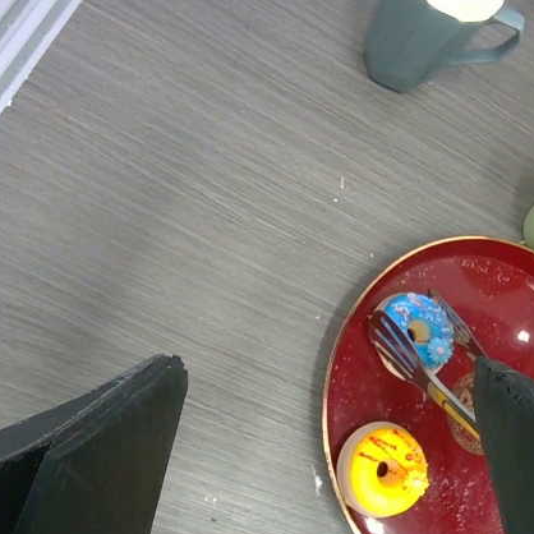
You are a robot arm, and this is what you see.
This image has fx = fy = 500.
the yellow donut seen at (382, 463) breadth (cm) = 6.7
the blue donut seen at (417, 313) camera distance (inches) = 15.1
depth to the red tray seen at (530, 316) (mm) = 463
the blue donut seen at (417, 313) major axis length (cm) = 6.2
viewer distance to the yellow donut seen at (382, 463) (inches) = 14.8
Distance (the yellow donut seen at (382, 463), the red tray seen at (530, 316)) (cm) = 20.1
